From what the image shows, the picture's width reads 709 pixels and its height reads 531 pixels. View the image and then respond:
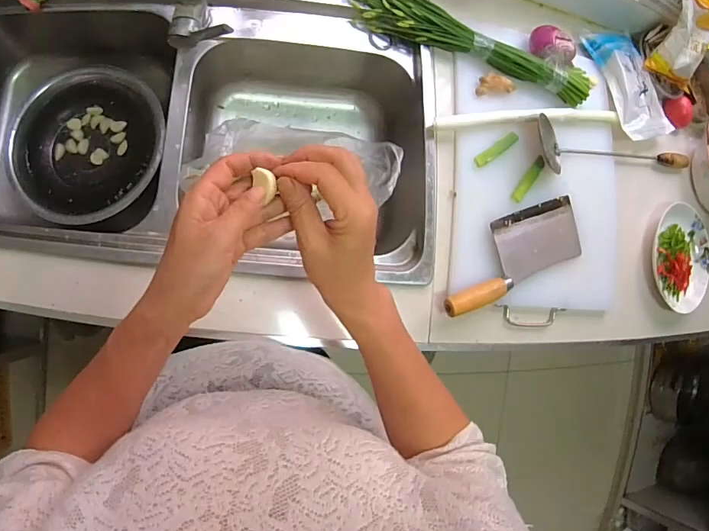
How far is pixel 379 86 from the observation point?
0.734 meters

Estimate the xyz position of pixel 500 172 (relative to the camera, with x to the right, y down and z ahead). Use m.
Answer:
(0.216, -0.130, 0.655)

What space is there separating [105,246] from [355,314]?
364 mm

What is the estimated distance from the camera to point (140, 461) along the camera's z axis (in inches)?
10.57

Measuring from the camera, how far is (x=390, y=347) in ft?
1.249

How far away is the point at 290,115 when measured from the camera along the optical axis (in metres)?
0.784

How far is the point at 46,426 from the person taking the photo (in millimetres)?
306

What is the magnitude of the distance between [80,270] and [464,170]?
0.541 meters

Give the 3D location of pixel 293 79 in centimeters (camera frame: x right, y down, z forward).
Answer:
(-9.7, -31.6, 75.3)

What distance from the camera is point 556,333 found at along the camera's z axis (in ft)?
2.240

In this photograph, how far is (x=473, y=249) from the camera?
63.8 centimetres

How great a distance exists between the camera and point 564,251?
0.678 m

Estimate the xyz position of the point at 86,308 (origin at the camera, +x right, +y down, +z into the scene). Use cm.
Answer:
(-33.6, 6.2, 52.8)

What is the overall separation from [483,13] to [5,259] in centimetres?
83.1

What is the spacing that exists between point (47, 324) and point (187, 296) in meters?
1.070

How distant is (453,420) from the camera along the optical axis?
0.409 meters
